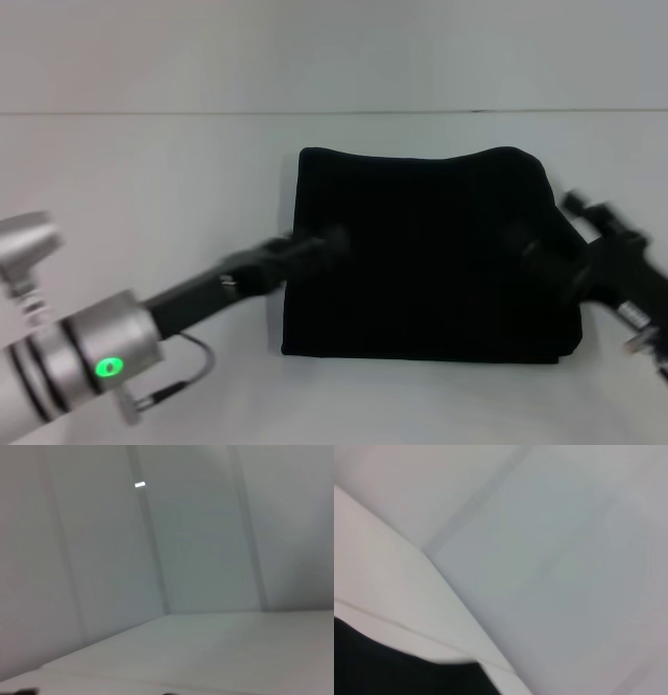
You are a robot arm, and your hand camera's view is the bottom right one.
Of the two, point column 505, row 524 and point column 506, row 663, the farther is point column 505, row 524.
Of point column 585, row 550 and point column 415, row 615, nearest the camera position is point column 415, row 615.
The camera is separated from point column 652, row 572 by 31.9 in.
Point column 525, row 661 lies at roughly 33.5 in from the camera.
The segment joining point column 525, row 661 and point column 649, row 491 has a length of 22.6 in.
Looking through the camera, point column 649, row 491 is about 34.6 in away.
